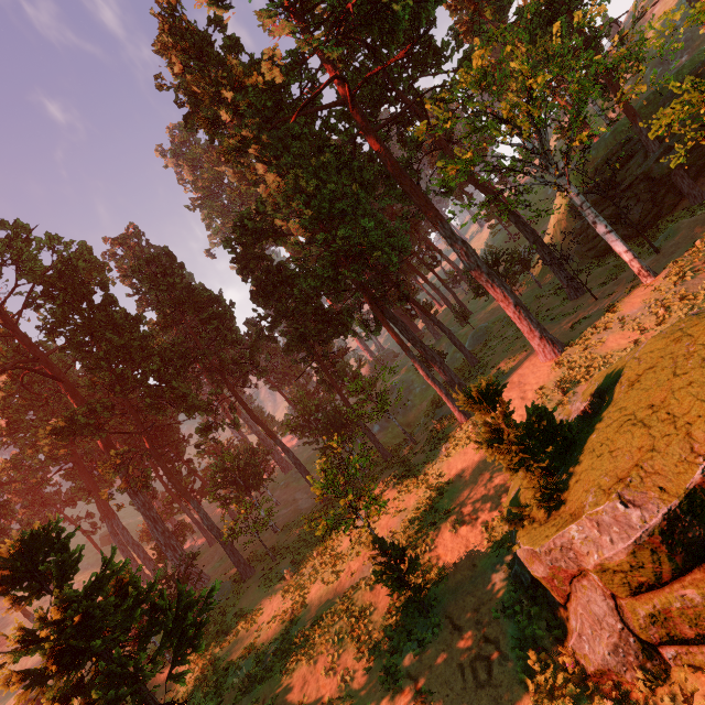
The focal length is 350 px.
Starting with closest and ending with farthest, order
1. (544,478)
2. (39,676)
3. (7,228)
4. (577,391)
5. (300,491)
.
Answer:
(544,478) → (39,676) → (577,391) → (7,228) → (300,491)

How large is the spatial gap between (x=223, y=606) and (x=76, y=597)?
61.8 ft

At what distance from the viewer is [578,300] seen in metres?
26.5

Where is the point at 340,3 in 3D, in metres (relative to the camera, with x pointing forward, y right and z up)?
(19.02, -0.62, 18.81)

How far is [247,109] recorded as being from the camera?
72.8 ft

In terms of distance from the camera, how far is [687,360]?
718cm

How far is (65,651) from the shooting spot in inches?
397

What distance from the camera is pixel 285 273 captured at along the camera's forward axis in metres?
32.1

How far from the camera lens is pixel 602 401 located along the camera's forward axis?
10.3 meters

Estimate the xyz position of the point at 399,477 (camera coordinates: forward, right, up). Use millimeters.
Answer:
(24953, 3314, -8851)

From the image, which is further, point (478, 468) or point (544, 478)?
point (478, 468)

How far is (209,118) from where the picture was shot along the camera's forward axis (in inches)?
925

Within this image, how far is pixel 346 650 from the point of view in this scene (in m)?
14.3

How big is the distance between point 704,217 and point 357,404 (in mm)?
25811

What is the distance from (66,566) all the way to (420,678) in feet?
39.5

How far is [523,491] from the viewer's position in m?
11.4

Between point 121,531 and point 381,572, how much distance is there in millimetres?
41760

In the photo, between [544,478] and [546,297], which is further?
[546,297]

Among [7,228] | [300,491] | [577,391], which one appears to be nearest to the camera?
[577,391]

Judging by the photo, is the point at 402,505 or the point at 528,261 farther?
the point at 528,261

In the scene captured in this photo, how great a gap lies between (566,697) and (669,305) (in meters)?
16.7

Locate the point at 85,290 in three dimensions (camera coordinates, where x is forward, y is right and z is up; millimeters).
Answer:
(30266, -22936, 5344)

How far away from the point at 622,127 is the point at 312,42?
29.2 m
